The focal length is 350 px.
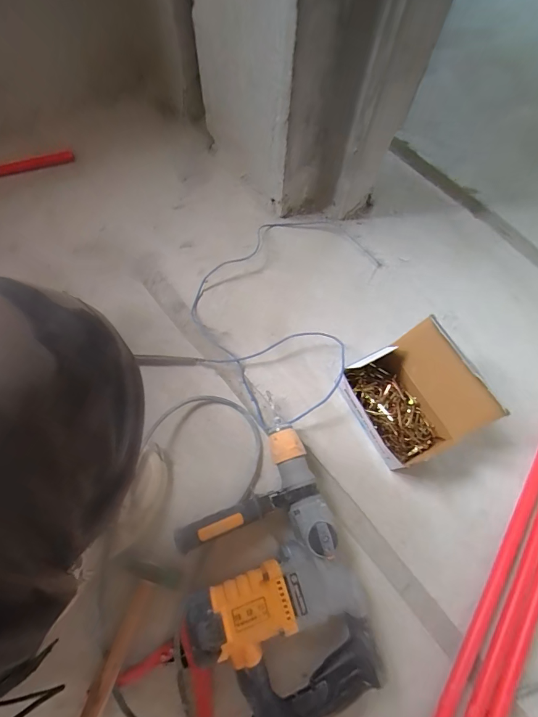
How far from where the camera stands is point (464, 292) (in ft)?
2.419

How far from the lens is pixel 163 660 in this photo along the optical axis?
49.2 cm

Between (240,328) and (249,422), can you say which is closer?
(249,422)

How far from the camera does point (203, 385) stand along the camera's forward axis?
658 mm

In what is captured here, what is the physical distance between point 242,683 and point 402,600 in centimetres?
25.7

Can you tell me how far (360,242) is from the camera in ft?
2.541

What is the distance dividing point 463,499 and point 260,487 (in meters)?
0.347

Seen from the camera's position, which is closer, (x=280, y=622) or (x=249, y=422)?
(x=280, y=622)

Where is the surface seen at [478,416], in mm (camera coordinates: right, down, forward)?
(311, 86, 525)

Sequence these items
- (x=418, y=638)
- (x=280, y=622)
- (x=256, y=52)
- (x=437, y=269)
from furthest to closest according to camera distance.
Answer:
(x=437, y=269) → (x=256, y=52) → (x=418, y=638) → (x=280, y=622)

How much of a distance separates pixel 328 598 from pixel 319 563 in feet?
0.138

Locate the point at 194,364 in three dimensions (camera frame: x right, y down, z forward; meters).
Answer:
(-0.142, 0.011, 0.670)

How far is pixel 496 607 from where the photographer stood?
54.3 centimetres

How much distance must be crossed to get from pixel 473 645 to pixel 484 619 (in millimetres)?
40

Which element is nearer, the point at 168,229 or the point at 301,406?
the point at 301,406

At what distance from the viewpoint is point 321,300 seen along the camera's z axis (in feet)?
2.379

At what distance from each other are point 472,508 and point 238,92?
87.8 centimetres

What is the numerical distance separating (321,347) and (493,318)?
1.153ft

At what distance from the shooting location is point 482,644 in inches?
20.65

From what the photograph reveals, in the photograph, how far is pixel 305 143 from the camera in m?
0.792

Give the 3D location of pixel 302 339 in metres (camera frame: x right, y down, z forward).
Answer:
(0.066, -0.037, 0.696)

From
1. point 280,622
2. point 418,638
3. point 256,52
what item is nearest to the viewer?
point 280,622

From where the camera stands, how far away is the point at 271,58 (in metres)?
0.570
